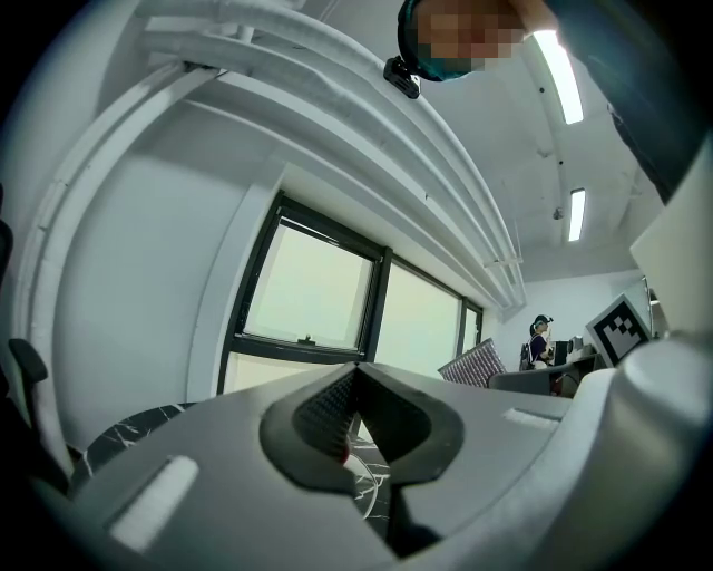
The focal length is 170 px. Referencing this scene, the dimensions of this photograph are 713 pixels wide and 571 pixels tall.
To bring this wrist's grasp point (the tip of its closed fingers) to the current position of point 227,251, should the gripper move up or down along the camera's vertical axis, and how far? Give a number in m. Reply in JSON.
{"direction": "up", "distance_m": 0.164}

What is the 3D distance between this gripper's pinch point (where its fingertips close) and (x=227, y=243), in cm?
67.9

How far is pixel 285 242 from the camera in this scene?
102.0cm

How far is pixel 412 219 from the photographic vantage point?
47.61 inches

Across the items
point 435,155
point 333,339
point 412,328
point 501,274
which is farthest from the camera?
point 501,274

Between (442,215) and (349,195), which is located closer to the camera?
(349,195)

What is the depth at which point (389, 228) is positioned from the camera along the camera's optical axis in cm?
111.5

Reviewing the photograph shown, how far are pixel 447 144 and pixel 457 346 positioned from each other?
2396 mm

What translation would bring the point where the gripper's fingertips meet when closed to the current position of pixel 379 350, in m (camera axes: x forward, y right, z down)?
(1.188, 0.188, 0.515)

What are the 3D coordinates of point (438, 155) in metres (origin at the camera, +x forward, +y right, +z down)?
(0.742, 0.458, -0.692)

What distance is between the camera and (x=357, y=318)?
4.168 ft

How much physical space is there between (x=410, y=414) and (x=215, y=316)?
0.68 m

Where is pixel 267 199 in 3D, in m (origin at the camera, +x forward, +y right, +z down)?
(0.640, -0.379, -0.356)

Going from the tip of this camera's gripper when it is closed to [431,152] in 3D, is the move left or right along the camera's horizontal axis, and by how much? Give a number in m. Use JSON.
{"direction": "right", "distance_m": 0.408}

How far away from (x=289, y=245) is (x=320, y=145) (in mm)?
643

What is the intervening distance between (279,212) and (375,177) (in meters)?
0.65

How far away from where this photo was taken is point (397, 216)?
110.8cm

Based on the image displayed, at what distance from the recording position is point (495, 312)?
2.57m

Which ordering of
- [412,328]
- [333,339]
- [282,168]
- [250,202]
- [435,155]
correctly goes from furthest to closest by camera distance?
[412,328]
[333,339]
[435,155]
[282,168]
[250,202]

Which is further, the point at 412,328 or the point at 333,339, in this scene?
the point at 412,328

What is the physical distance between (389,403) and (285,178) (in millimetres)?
1063

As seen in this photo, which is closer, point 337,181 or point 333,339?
point 337,181

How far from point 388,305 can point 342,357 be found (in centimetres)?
58.3

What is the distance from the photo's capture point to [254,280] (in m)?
0.84

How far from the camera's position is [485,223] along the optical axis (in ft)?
3.65

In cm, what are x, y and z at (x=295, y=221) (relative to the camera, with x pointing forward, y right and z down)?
(99.5, -37.5, -37.7)

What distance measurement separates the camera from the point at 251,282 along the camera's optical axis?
2.724 ft
